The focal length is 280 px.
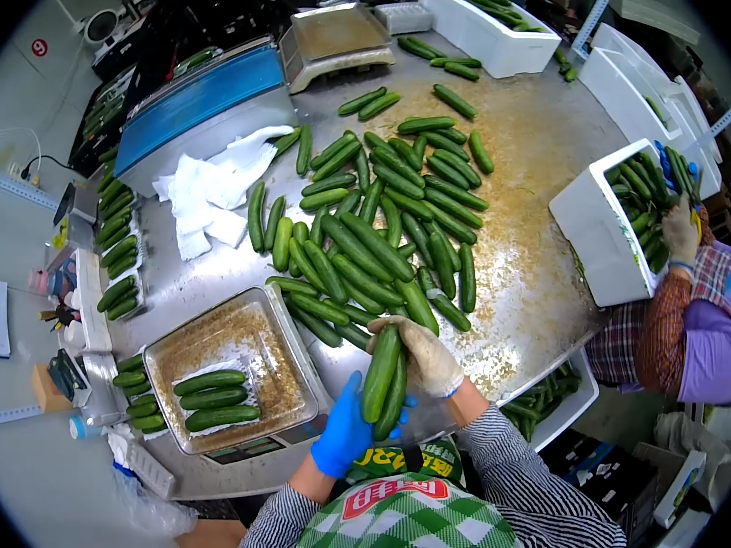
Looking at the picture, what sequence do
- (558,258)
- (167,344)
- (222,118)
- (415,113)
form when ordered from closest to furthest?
(167,344)
(222,118)
(558,258)
(415,113)

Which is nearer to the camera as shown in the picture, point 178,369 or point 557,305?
point 178,369

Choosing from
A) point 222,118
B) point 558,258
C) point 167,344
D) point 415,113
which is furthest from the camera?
point 415,113

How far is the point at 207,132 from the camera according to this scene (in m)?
0.516

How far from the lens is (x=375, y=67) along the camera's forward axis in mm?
662

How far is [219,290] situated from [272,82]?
0.473 metres

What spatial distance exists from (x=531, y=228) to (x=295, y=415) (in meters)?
0.619

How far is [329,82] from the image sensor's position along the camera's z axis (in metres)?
0.694

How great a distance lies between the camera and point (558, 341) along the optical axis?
0.513 m

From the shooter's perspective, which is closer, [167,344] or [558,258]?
[167,344]

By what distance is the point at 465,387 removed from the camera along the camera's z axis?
35.1 centimetres

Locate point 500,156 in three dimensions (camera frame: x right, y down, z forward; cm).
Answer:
(34.3, -29.6, 60.3)

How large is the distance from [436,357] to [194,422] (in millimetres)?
411

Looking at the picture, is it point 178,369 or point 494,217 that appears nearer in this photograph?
point 178,369

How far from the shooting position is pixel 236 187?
591mm

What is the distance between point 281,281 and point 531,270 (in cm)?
53.5

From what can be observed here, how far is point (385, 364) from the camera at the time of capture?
1.105 feet

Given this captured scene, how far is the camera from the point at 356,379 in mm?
336

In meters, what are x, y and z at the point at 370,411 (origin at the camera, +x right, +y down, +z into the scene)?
(0.007, 0.174, 0.326)

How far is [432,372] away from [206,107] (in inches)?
26.50

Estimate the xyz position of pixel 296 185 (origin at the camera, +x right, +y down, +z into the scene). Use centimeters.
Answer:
(-15.6, -20.2, 60.4)

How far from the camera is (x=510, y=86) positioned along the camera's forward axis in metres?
0.656

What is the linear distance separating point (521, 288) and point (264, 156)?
0.656 m
